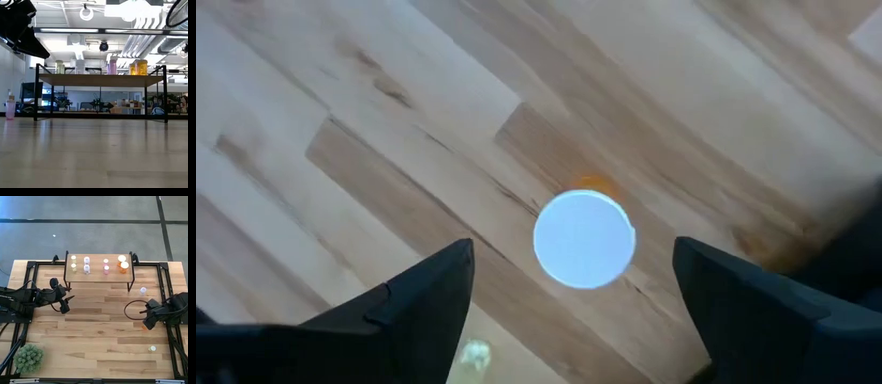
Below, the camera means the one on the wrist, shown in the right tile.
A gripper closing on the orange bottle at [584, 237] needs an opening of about 0.04 meters.
